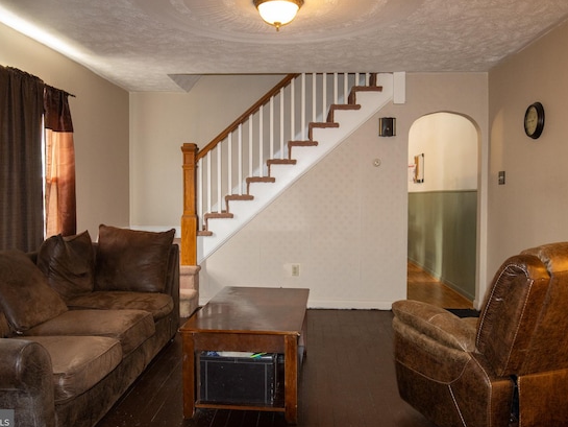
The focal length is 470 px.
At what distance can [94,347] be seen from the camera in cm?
239

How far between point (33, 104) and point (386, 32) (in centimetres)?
290

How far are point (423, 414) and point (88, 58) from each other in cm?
413

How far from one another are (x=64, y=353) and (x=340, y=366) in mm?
1911

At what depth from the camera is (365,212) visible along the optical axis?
5.18 metres

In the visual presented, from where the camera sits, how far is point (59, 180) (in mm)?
4242

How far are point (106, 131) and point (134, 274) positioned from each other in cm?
235

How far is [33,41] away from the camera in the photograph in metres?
3.91

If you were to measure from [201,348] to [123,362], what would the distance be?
1.89 ft

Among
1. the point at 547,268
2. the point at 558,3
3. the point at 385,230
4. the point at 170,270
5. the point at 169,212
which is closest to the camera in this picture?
the point at 547,268

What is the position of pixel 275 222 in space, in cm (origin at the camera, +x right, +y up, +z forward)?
(-9, -10, 523)

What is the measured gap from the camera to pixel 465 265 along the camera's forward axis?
19.2ft

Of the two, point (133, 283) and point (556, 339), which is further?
point (133, 283)

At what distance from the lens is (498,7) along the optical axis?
325cm

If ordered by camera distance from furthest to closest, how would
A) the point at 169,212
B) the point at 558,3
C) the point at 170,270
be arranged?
the point at 169,212, the point at 170,270, the point at 558,3

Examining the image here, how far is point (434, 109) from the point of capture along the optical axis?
16.7ft

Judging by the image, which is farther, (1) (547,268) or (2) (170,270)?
(2) (170,270)

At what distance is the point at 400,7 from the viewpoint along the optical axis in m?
3.23

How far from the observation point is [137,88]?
578cm

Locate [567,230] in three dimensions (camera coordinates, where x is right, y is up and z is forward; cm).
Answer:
(210, -12, 353)

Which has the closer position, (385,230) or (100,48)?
(100,48)

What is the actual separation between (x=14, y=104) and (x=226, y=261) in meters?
2.62

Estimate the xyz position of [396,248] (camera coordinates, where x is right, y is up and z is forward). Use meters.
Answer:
(1.23, -0.39, 5.19)
